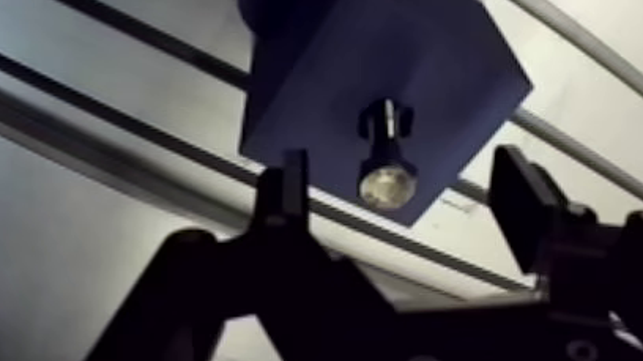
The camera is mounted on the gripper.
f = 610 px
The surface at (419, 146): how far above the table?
Approx. 2.8 inches

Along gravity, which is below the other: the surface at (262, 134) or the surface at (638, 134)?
The surface at (638, 134)

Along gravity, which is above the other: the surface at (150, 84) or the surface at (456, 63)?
The surface at (456, 63)

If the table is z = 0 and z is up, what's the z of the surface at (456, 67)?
Approx. 2.7 inches

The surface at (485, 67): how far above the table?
Approx. 2.7 inches

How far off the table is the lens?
Approx. 9.3 inches

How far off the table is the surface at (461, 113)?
Approx. 2.8 inches

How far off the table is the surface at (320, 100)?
Approx. 2.8 inches

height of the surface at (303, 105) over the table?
Approx. 2.8 inches

